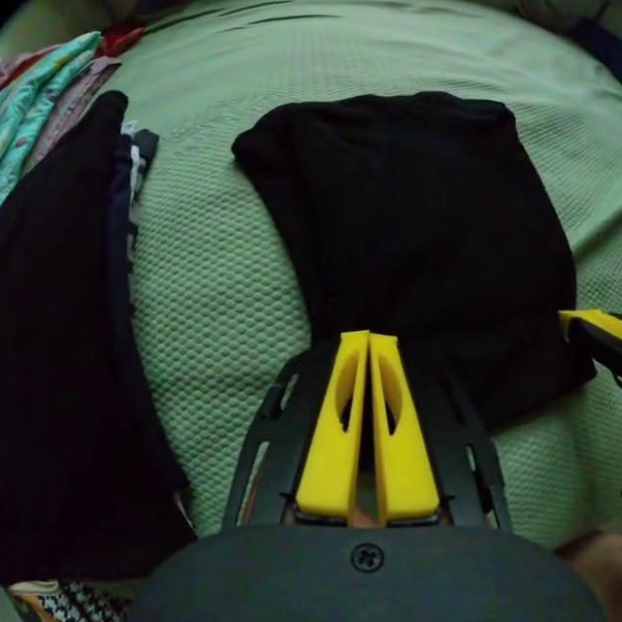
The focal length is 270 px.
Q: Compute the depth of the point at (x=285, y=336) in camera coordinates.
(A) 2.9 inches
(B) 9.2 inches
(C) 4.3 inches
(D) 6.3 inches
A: (B) 9.2 inches
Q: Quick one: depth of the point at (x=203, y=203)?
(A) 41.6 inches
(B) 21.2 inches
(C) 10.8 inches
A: (C) 10.8 inches
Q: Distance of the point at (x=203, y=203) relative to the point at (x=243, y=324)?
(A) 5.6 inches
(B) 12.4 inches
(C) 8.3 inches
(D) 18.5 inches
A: (A) 5.6 inches
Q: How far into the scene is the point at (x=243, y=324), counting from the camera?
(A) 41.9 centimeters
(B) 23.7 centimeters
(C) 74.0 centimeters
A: (B) 23.7 centimeters
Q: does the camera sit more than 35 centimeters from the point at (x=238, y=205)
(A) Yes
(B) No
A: (B) No
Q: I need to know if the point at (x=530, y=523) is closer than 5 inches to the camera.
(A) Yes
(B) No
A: (B) No
